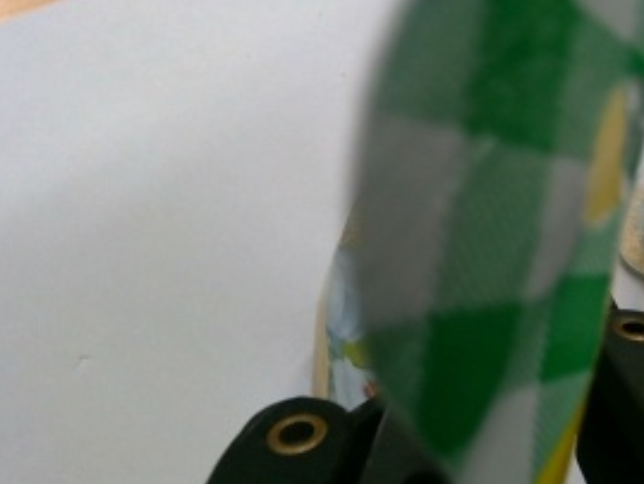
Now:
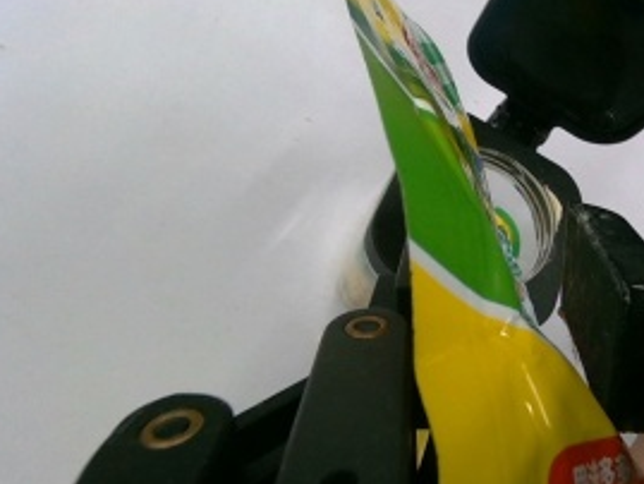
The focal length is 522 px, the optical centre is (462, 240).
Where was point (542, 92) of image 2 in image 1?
out of view
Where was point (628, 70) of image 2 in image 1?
out of view
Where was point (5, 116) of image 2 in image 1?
[352, 124]
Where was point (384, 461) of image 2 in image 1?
on the gripper
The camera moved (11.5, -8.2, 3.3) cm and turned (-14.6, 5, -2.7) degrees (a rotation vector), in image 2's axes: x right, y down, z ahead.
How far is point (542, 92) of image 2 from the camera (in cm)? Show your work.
Match in image 1: out of view, so can't triangulate
Estimated depth ≈ 19.6 cm
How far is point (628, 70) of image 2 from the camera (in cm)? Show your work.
Match in image 1: out of view, so can't triangulate
Estimated depth ≈ 17.6 cm
